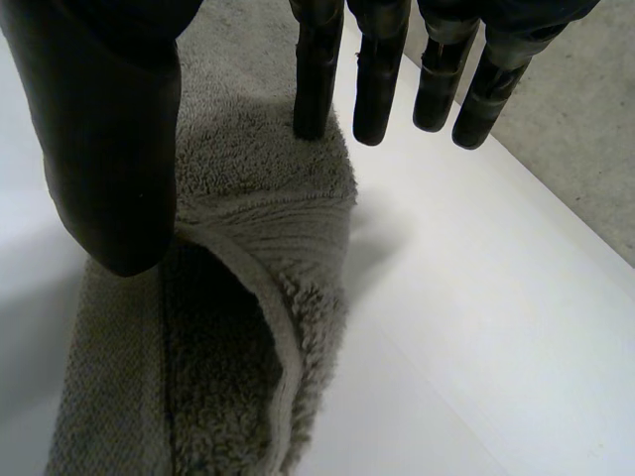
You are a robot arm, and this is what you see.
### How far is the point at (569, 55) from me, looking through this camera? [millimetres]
535mm

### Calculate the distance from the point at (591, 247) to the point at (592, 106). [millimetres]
202mm

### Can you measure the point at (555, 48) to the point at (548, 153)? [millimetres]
146mm

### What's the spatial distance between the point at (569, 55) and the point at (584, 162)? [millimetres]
151mm

